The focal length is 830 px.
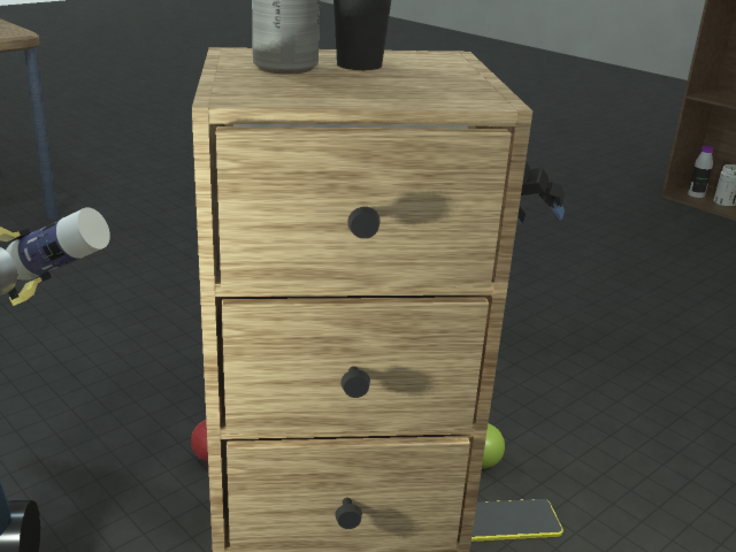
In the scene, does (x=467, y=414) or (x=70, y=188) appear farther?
(x=70, y=188)

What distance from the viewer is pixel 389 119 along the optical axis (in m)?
0.69

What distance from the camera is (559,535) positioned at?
1.18 m

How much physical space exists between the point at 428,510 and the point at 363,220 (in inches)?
14.10

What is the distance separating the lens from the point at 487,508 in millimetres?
1215

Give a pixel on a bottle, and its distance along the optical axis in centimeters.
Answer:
(59,243), 110.1 centimeters

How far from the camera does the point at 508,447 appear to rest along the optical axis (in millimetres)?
1358

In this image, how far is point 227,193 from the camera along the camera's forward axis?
69.4cm

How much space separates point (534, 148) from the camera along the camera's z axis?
2.80 metres

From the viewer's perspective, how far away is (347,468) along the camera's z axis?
0.84m

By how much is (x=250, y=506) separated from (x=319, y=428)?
0.12 meters

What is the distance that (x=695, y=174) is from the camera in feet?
7.91

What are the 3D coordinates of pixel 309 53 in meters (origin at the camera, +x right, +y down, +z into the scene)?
(-0.055, -0.212, 0.785)

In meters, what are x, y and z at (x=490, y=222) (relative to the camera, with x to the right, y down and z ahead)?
(0.108, -0.047, 0.734)

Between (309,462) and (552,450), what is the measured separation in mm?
643

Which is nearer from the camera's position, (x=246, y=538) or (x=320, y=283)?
(x=320, y=283)

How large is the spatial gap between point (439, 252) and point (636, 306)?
1.20 m

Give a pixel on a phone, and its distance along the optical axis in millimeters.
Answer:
(515, 520), 1198 millimeters
